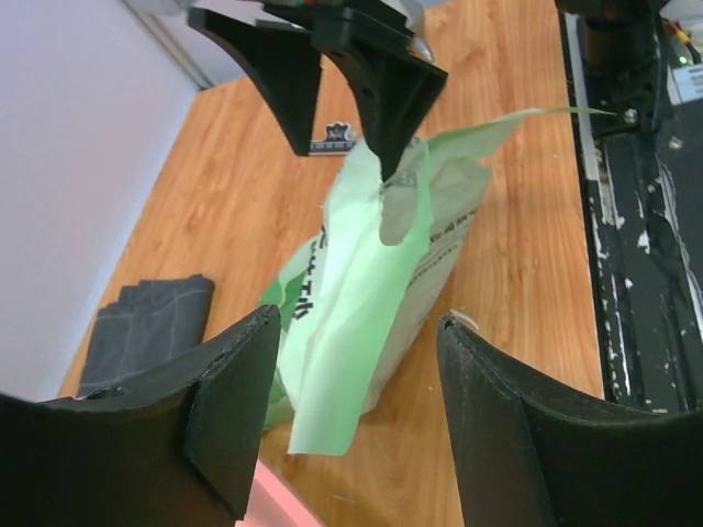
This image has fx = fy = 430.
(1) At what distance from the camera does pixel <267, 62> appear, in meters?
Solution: About 0.278 m.
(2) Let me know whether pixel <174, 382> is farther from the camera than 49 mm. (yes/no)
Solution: Yes.
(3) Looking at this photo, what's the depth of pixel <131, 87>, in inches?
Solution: About 31.6 in.
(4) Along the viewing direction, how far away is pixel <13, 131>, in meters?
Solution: About 0.624 m.
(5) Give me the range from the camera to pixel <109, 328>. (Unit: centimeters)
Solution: About 59.4 cm.
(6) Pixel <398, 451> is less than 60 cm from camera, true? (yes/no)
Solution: Yes.
